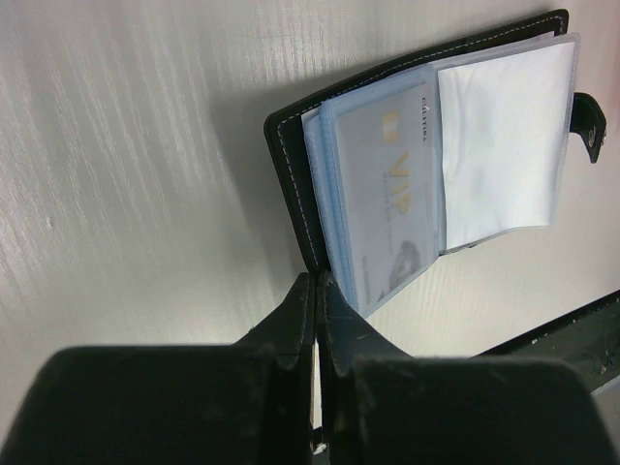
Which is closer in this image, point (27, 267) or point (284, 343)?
point (284, 343)

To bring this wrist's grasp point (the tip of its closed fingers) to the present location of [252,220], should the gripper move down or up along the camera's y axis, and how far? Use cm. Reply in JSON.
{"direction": "up", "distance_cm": 2.4}

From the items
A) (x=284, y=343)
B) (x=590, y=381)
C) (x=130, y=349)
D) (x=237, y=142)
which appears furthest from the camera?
(x=590, y=381)

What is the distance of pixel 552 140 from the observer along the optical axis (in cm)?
17.1

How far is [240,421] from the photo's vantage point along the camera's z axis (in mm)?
30

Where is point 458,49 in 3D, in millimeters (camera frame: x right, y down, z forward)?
(57, -73, 150)

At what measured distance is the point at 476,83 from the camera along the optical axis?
0.489 feet

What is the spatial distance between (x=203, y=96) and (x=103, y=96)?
0.099 ft

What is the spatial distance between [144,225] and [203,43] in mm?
65

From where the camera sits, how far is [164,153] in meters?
0.128

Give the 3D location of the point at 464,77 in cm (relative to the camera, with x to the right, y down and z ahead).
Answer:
(5.8, -6.0, 14.6)

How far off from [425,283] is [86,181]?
0.170m

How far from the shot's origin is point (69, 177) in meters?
0.119

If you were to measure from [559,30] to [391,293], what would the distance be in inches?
5.57

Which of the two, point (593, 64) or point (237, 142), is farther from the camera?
point (593, 64)

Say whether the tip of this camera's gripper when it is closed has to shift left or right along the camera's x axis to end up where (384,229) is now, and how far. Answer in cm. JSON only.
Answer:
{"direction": "right", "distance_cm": 2.7}

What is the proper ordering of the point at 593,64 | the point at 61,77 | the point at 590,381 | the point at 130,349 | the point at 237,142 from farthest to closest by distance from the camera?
the point at 590,381 → the point at 593,64 → the point at 237,142 → the point at 61,77 → the point at 130,349

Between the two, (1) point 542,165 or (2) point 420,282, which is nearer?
(1) point 542,165

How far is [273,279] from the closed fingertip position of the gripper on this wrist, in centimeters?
2.7

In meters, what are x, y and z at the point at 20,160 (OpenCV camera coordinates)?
(-0.088, -0.022, 0.112)

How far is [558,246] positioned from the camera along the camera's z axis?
9.99 inches

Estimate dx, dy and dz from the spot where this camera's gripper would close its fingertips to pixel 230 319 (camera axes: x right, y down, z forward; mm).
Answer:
(-38, 19, 18)

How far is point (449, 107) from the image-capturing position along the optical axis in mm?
150

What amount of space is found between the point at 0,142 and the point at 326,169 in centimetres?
9.7

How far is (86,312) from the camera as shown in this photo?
5.48 inches

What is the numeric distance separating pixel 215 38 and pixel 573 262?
278 mm

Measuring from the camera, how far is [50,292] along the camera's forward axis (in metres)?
0.131
